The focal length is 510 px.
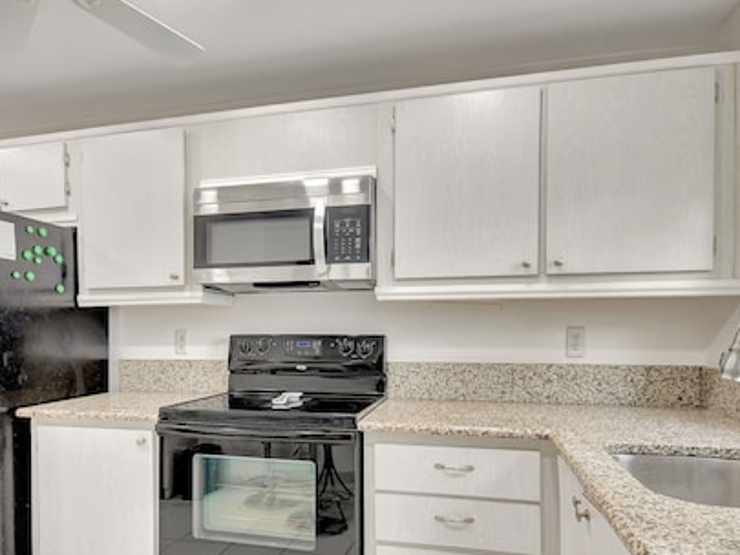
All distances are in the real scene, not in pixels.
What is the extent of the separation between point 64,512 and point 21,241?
1.12 metres

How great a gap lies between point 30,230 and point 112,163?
17.9 inches

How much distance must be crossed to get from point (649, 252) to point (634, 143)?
38 centimetres

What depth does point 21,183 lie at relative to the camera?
236cm

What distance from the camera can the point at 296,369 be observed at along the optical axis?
7.45 ft

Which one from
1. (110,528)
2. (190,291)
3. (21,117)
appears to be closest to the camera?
(110,528)

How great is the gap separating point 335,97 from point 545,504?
179 cm

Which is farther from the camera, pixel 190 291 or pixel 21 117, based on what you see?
pixel 21 117

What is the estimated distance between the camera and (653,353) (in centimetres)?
212

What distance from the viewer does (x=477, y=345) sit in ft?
7.33

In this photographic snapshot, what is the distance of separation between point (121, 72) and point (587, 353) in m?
2.35

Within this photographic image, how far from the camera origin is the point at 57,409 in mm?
1943

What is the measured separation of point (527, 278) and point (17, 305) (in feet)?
6.66

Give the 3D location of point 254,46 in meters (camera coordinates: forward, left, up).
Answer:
(2.12, 0.47, 0.93)

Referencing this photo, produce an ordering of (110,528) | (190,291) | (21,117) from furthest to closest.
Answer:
1. (21,117)
2. (190,291)
3. (110,528)

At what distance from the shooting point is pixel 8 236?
199 cm

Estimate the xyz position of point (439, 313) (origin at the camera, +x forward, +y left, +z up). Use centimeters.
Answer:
(227, -30, -16)

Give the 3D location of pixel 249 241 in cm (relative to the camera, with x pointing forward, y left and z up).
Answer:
(210, 50, 14)

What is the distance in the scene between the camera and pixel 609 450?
1.41 m

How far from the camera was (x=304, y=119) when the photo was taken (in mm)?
2142

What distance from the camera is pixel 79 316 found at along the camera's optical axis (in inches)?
92.6

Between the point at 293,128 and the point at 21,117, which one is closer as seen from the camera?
the point at 293,128
